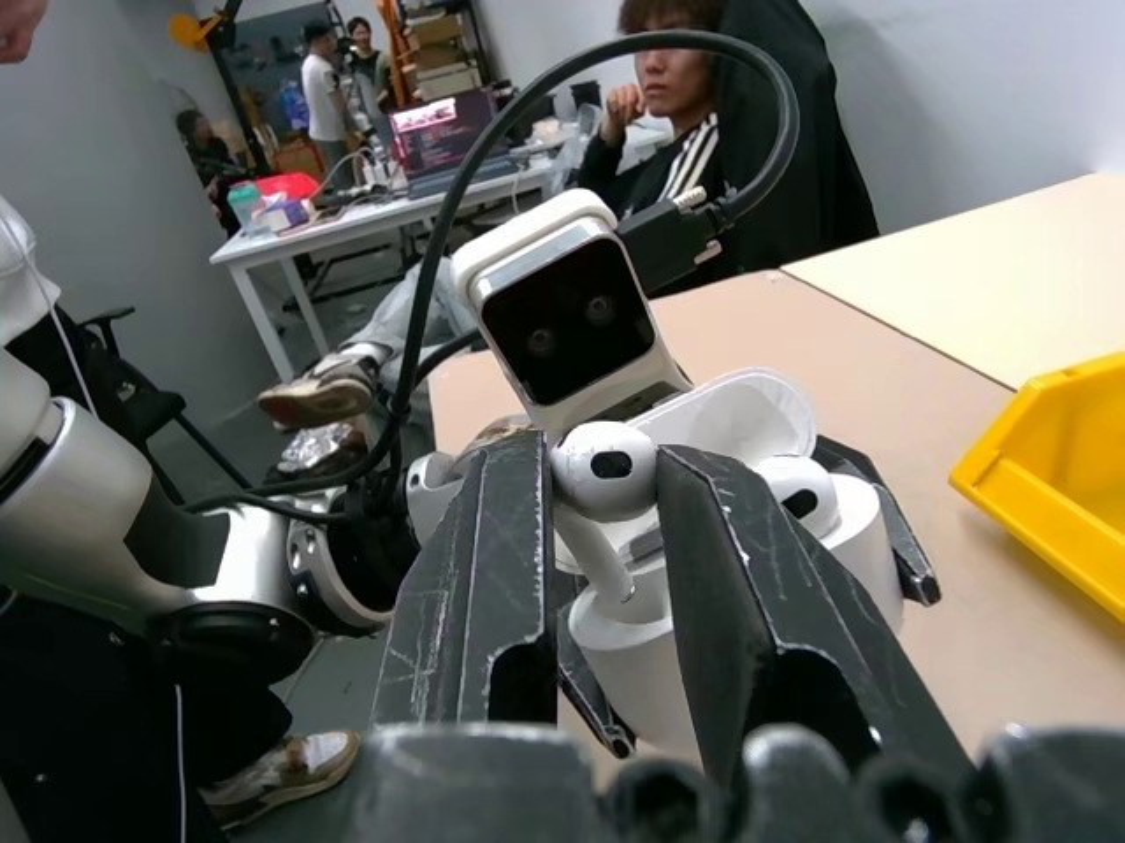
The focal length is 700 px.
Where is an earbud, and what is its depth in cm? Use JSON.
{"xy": [603, 464], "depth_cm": 10.1}
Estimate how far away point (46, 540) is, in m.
0.24
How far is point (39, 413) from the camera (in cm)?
23.5
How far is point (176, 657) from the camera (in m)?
0.29
